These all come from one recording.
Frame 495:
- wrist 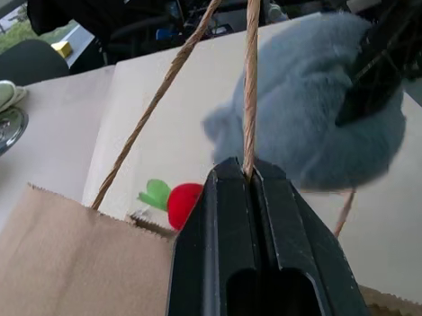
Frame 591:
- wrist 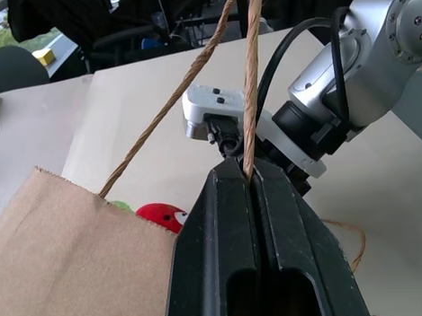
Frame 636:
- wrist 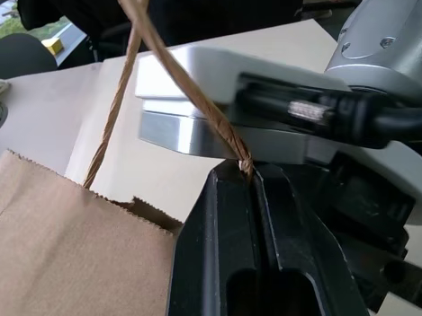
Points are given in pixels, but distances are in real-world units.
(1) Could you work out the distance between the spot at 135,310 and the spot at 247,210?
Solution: 2 in
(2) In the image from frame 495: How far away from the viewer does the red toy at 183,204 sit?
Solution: 12 in
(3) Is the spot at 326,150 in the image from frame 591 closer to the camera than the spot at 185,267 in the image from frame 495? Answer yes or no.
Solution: no
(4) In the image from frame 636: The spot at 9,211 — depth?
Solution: 5 in
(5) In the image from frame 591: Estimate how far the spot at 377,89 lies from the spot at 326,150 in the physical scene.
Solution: 2 in
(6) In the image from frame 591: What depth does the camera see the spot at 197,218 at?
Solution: 3 in
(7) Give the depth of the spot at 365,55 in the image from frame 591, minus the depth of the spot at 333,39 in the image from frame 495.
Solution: 2 in
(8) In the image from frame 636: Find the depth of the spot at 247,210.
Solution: 3 in
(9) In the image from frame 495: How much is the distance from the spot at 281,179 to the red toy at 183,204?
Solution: 9 in
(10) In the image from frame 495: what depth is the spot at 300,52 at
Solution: 6 in
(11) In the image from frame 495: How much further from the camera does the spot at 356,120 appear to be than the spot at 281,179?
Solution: 3 in
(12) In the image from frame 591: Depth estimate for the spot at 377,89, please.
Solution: 9 in
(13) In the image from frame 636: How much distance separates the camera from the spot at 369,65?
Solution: 6 in
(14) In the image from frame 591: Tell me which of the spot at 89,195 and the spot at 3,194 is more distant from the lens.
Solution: the spot at 3,194
